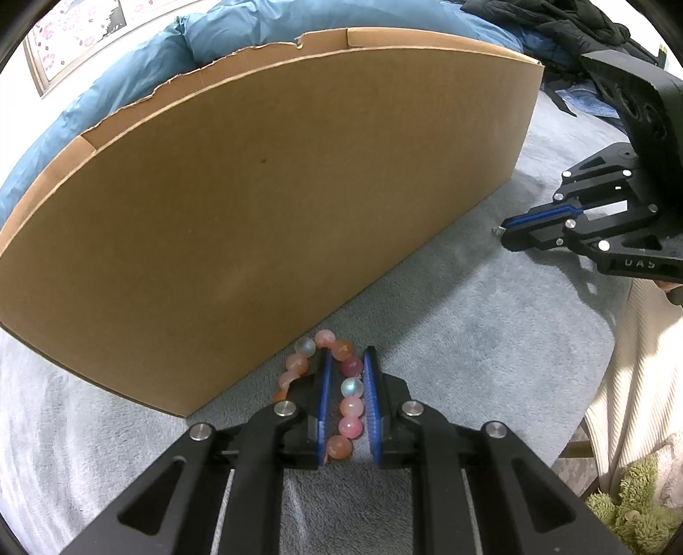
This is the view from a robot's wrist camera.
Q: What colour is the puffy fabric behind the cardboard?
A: Light blue
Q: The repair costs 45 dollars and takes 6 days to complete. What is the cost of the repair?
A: The repair costs 45 dollars.
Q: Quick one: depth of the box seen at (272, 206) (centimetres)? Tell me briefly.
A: Somewhere near 6.6 centimeters.
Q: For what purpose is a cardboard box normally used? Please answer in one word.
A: Storage
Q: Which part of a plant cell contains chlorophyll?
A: The chloroplast
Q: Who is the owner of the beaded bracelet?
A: The photo cannot tell.
